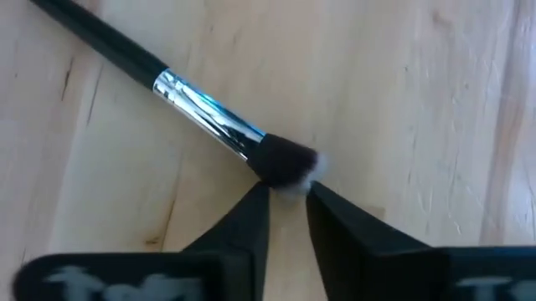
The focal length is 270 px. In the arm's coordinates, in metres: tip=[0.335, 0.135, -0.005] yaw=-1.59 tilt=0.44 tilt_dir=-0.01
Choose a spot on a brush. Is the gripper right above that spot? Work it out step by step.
Brush: pixel (287, 164)
Going straight down, the gripper lands at: (292, 194)
Gap right in the picture ≈ -0.003 m
Gap up in the picture ≈ 0.012 m
Picture right, in the arm's axes = (cos(yaw), sin(yaw)) = (cos(-1.59), sin(-1.59)) = (-0.019, -1.000)
Picture up, in the arm's axes = (-sin(yaw), cos(yaw)) = (1.000, -0.019)
Move = gap right · picture right + gap up · picture up = -0.003 · (-0.019, -1.000) + 0.012 · (1.000, -0.019) = (0.012, 0.003) m
New position = tip + move = (0.335, 0.135) + (0.012, 0.003) = (0.347, 0.138) m
Length of the move = √(0.012² + 0.003²) = 0.012 m
Lined up (within 0.02 m)? 0.012 < 0.02, so yes
